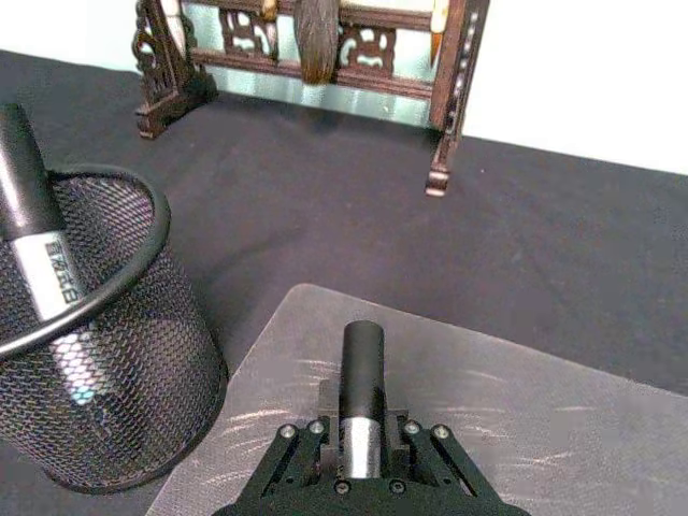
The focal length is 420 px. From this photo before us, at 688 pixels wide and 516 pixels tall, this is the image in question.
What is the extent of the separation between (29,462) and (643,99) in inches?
16.63

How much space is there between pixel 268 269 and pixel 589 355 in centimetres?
17.9

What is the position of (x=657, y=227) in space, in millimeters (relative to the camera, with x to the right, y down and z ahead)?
(211, -21, 281)

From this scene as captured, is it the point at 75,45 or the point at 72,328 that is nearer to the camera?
the point at 72,328

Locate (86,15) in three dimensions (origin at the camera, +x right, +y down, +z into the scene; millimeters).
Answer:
(-270, -258, 445)

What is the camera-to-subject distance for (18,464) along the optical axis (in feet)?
0.571

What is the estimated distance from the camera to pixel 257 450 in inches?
6.95

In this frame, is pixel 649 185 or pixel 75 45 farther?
pixel 75 45

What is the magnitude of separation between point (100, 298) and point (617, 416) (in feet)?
0.688

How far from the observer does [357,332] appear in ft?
0.523

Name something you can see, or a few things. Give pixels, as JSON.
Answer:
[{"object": "water-based marker", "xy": [364, 393]}]

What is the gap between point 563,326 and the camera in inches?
8.79

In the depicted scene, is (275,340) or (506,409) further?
(275,340)

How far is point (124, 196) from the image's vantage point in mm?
159

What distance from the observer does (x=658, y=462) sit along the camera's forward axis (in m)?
0.173

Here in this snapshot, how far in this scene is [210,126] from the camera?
1.253 feet

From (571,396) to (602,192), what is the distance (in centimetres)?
18.1

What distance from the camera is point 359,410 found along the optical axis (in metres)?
0.145
